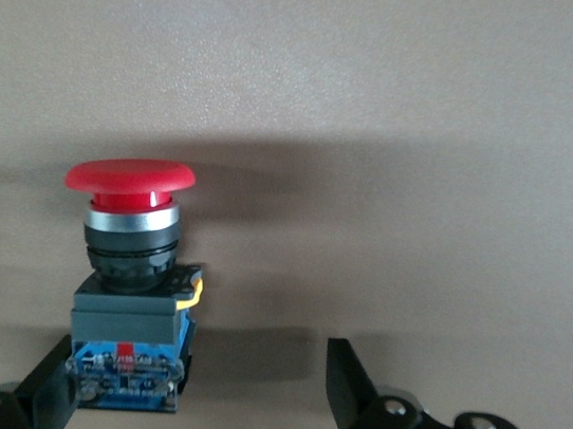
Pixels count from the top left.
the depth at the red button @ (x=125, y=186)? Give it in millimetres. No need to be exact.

About 113 mm.

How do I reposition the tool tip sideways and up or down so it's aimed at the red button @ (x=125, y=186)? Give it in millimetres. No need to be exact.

Left by 21 mm / up by 69 mm.

